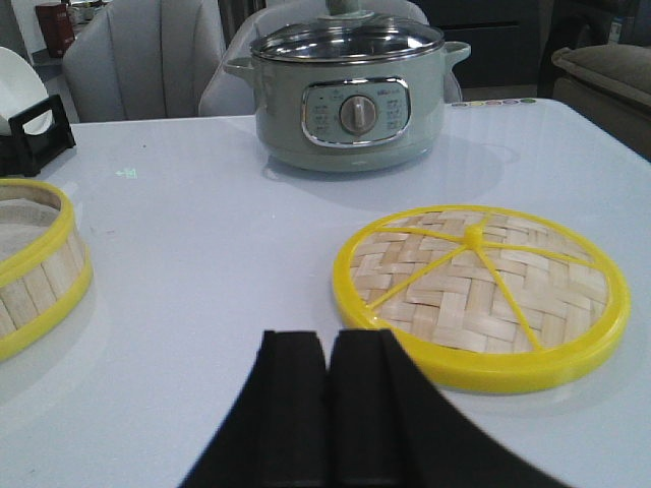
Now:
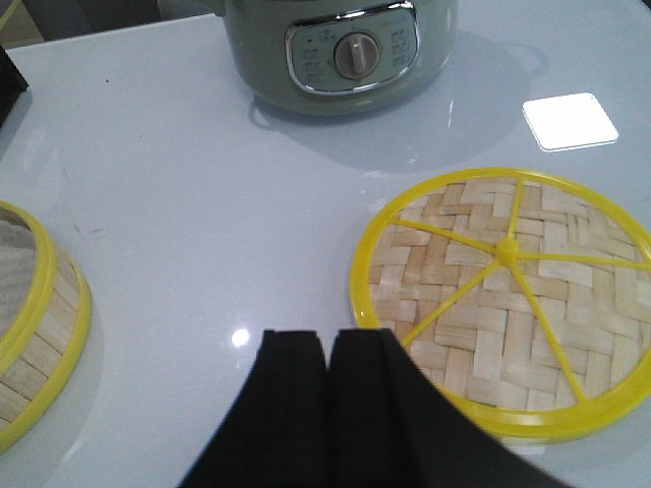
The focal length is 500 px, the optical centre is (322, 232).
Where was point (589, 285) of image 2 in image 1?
[546, 269]
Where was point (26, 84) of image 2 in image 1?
[74, 143]
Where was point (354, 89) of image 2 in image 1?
[353, 144]
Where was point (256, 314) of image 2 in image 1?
[244, 293]
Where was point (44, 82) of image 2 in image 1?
[88, 144]
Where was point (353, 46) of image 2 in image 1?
[356, 105]
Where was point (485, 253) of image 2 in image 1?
[455, 243]
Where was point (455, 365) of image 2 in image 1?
[422, 317]
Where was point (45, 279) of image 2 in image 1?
[63, 227]
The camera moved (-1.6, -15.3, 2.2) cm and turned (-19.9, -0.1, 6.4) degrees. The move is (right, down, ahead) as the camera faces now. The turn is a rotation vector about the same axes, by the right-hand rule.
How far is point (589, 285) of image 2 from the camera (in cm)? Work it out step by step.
Match in image 1: (546, 269)
Lens distortion: small
Without the rotation = (546, 269) rotated by (19.9, 0.1, -6.4) degrees = (550, 65)
Parallax in y = 65 - 285 = -220 px
Pixels from centre = 65 - 232 = -167 px
Depth = (focal length * move down - pixels from centre * move ahead) / parallax = (500 * (-15.3) - (-167) * 2.2) / (-220) = (-7650 - (-367.4)) / (-220) = -7282.6 / (-220) = 33.1 cm
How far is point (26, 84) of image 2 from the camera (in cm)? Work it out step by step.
Match in image 1: (74, 143)
Lens distortion: small
Without the rotation = (74, 143) rotated by (19.9, 0.1, -6.4) degrees = (24, -22)
Parallax in y = -22 - 84 = -106 px
Pixels from centre = -22 - 232 = -254 px
Depth = (focal length * move down - pixels from centre * move ahead) / parallax = (500 * (-15.3) - (-254) * 2.2) / (-106) = (-7650 - (-558.8)) / (-106) = -7091.2 / (-106) = 66.9 cm
